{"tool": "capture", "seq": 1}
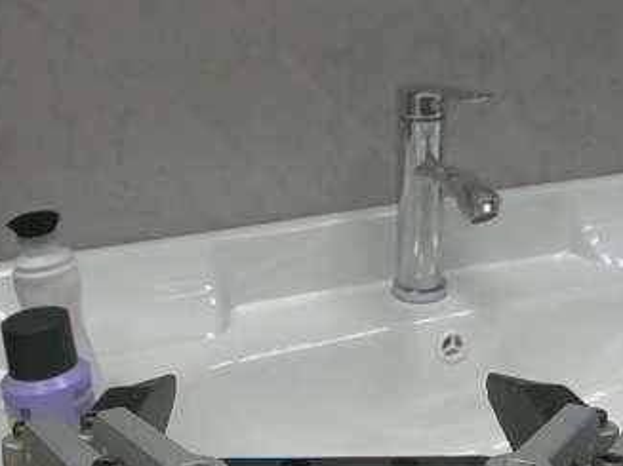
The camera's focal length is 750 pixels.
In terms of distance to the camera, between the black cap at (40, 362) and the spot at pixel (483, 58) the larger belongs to the spot at pixel (483, 58).
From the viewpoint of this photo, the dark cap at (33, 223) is 45.9 cm away.
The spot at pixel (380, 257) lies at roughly 70.2 cm from the camera.
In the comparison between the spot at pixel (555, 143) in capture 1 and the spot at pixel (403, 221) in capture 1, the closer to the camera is the spot at pixel (403, 221) in capture 1.
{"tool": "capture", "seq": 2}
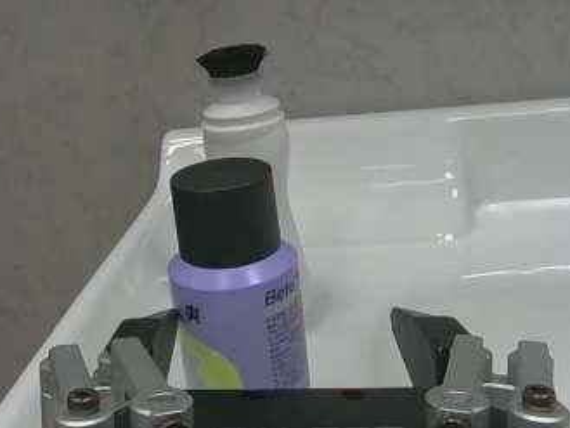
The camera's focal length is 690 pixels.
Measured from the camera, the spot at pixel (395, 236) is 45.9 cm away.
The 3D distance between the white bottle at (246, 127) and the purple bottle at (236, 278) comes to 12.6 cm.
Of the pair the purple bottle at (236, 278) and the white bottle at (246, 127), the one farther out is the white bottle.
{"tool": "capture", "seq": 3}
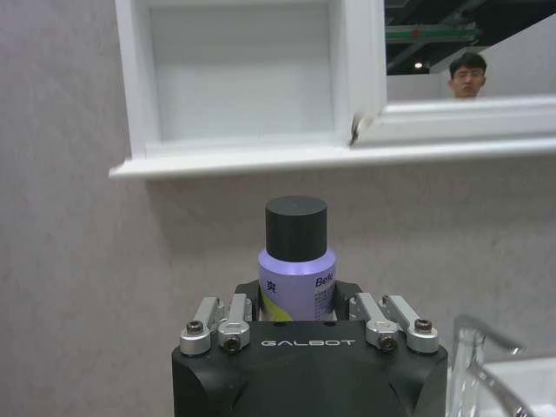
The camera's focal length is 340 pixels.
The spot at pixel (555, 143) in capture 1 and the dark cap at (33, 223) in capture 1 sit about 52.0 cm from each other.
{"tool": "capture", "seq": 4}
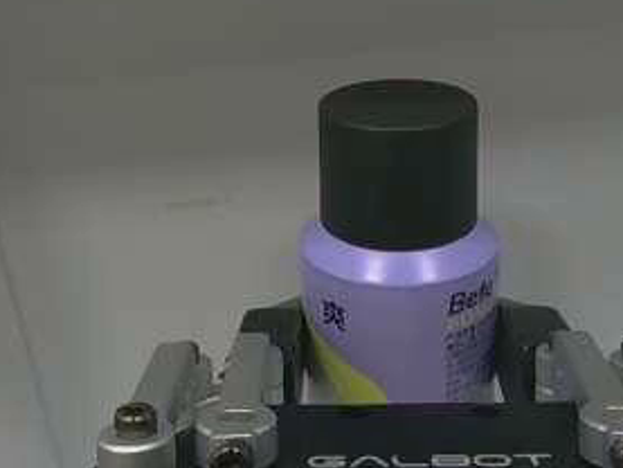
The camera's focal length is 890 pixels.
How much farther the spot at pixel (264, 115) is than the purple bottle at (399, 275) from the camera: 5.9 cm.
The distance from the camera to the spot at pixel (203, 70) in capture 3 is 49.8 cm.
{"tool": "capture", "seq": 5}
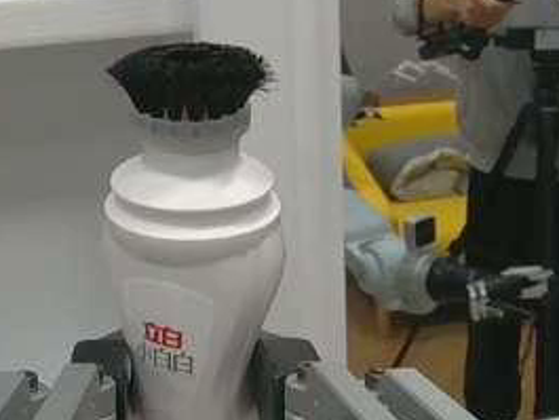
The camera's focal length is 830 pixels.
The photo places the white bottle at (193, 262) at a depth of 17.6 cm.
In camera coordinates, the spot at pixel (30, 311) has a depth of 37.3 cm.
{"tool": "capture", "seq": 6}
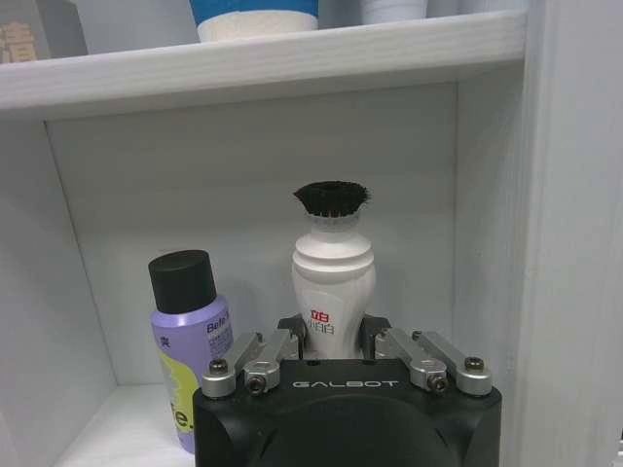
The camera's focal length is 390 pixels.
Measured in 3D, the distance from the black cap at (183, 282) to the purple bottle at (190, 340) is 3.1 cm.
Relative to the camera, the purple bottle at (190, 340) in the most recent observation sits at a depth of 20.1 cm.
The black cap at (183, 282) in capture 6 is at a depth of 20.4 cm.
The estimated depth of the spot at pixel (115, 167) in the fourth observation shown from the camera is 25.5 cm.
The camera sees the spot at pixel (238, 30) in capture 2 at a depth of 49.0 cm.
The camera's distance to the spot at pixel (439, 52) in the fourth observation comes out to 23.5 cm.
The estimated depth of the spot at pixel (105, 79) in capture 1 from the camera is 62.0 cm.
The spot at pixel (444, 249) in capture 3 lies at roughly 55.4 cm from the camera.
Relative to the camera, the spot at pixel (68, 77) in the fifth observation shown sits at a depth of 35.8 cm.
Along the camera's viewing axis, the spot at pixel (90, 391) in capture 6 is 25.9 cm out.
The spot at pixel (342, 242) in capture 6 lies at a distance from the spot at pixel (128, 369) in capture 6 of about 20.5 cm.
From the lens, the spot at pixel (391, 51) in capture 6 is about 14.6 cm away.
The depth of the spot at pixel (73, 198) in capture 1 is 64.0 cm.
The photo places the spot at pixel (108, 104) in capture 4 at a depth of 24.7 cm.
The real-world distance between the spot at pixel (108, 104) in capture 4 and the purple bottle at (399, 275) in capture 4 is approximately 10.6 cm.
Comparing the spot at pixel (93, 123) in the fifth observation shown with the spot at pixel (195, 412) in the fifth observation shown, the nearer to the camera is the spot at pixel (195, 412) in the fifth observation shown.
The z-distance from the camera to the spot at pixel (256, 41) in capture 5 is 26.3 cm.
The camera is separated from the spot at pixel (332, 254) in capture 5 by 29.0 cm.
